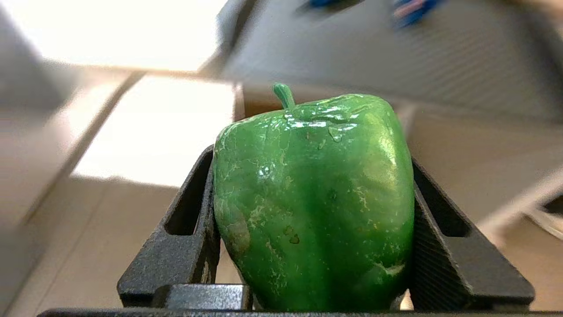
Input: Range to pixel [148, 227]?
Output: Approximately 43.5 in
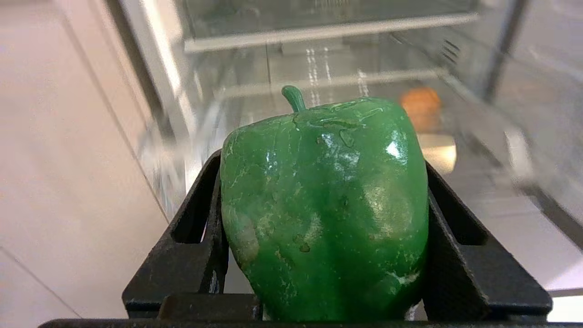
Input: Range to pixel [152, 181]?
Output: Approximately 25.7 in
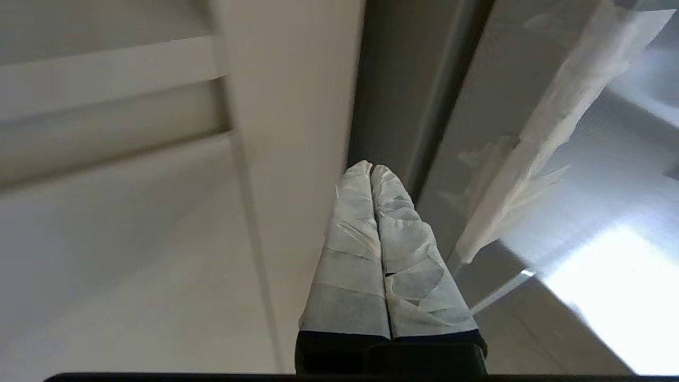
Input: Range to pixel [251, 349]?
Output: Approximately 13.5 in
